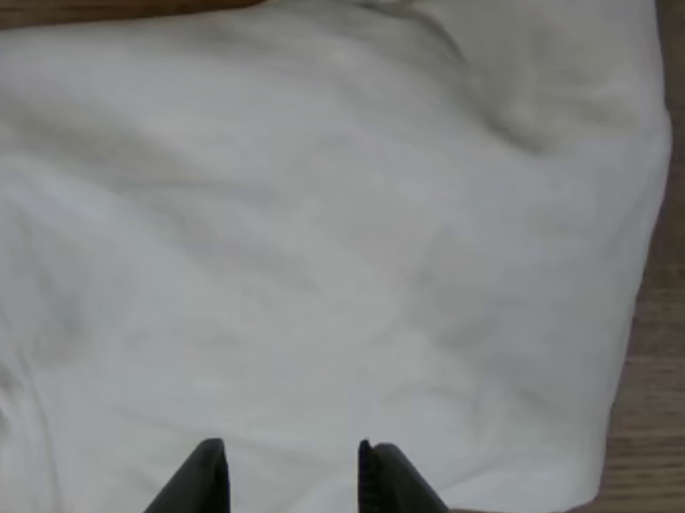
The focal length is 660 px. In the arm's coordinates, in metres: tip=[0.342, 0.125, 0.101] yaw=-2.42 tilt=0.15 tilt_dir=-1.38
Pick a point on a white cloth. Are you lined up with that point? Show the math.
White cloth: at (259, 225)
Going straight down, the gripper lands at: (283, 246)
Gap right in the image: about -0.008 m
Gap up in the image: about 0.007 m
Image right, in the arm's axes = (cos(yaw), sin(yaw)) = (cos(-2.42), sin(-2.42)) = (-0.751, -0.661)
Image up, in the arm's axes = (-sin(yaw), cos(yaw)) = (0.661, -0.751)
Move = gap right * image right + gap up * image up = -0.008 * (-0.751, -0.661) + 0.007 * (0.661, -0.751) = (0.011, 0.000) m
New position = tip + move = (0.342, 0.125) + (0.011, 0.000) = (0.353, 0.125) m
Distance to move = sqrt(0.011^2 + 0.000^2) = 0.011 m
Lined up (within 0.02 m)? 0.011 < 0.02, so yes
